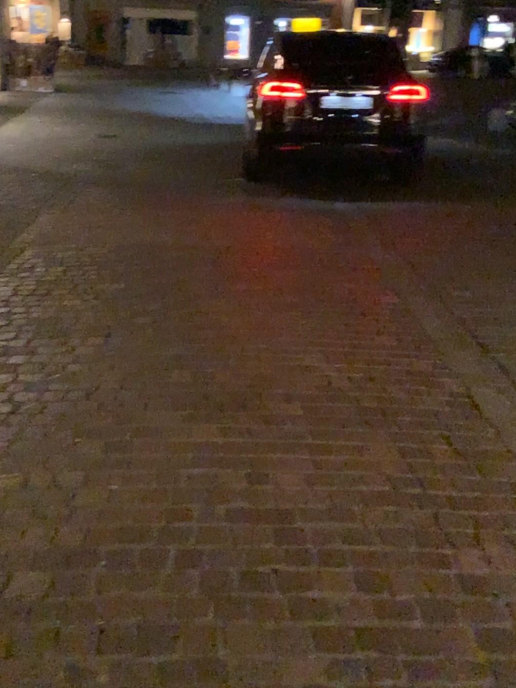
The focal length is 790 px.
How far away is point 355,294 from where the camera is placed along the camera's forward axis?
4.72 meters

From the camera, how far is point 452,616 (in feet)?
6.87

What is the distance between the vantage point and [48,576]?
2.17 m

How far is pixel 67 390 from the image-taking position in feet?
10.9

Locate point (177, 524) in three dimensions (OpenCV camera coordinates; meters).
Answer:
(-0.25, 0.55, 2.43)

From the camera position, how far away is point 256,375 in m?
3.51

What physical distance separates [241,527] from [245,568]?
0.20 m

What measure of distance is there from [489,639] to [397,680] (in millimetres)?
305

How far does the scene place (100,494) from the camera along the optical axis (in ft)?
8.43

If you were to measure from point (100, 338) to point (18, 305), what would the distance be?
76cm

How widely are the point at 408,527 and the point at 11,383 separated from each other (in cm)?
183

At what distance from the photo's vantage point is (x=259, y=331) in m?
4.05

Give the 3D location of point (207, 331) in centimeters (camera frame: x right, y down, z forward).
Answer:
(-26, -7, 402)

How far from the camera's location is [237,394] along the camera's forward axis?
3324 mm

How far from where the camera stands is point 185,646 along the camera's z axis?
1938mm

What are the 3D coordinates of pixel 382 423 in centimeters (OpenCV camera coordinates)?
(49, 32, 315)
